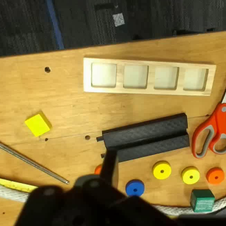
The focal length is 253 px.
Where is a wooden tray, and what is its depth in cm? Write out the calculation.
Location: (148, 91)
Endpoints: (83, 74), (213, 80)
Size in pixels = √((213 − 83)² + (80 − 74)²) = 130 px
Physical size ≈ 21.5 cm
Depth = focal length × physical size ÷ size in pixels = 253 × 21.5 ÷ 130 = 41.8 cm
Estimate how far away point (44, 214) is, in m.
0.094
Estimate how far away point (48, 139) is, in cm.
43.9
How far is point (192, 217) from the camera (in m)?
0.098
